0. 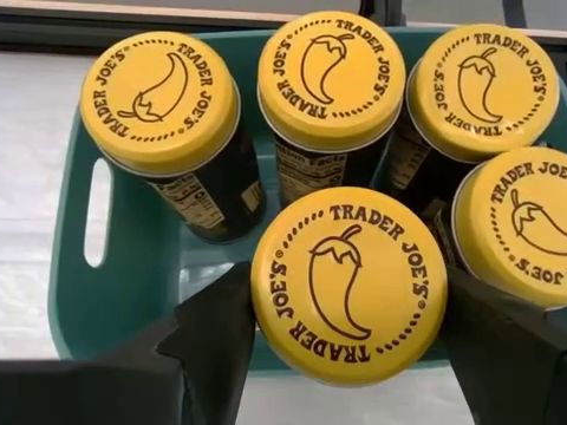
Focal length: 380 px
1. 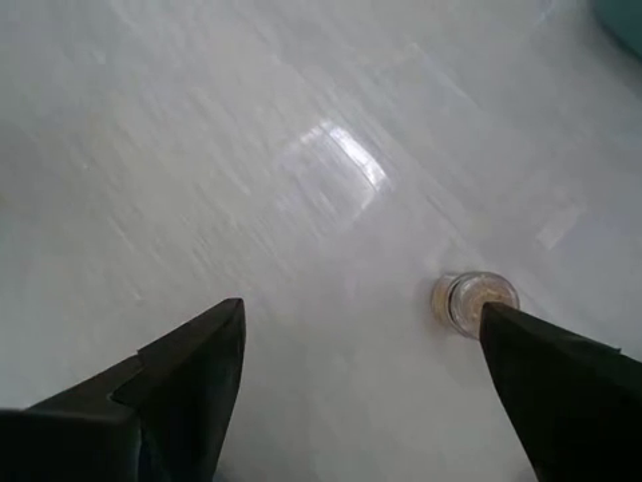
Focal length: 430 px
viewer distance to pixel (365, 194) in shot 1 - 300mm
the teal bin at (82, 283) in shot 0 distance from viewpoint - 150mm
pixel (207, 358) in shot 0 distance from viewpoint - 71mm
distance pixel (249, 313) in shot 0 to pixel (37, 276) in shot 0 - 180mm
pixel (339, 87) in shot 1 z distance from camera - 306mm
